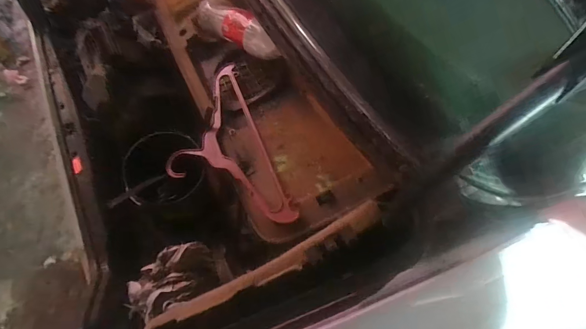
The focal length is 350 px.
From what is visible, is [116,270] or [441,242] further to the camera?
[116,270]

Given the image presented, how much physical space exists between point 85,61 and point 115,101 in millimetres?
160

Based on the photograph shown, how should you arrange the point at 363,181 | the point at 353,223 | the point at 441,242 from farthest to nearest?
the point at 363,181, the point at 353,223, the point at 441,242

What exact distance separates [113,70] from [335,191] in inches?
23.70

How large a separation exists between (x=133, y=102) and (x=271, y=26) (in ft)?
1.565

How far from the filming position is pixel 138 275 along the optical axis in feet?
2.448

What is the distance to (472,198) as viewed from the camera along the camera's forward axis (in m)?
0.404

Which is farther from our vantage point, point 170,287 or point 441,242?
point 170,287

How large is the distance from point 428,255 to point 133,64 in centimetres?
82.4

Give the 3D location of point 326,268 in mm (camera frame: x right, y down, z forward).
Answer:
(44, 135, 449)

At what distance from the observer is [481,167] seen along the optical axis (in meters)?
0.406

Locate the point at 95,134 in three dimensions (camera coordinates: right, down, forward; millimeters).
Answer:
(-458, -71, 804)

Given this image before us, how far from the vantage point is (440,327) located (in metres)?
0.439

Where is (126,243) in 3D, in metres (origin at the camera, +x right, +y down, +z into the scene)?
(-0.350, 0.166, 0.729)

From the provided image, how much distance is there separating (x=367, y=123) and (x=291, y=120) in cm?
26.0

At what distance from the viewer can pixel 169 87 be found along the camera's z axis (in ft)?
3.136

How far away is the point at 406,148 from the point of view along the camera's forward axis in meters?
0.435

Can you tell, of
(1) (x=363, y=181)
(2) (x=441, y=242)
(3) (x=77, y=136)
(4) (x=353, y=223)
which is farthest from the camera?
(3) (x=77, y=136)

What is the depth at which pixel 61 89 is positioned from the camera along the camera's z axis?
860 mm

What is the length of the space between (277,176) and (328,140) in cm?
11.6

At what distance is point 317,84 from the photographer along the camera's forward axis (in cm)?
48.5

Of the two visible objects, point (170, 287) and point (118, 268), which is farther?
point (118, 268)

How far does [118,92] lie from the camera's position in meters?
0.823
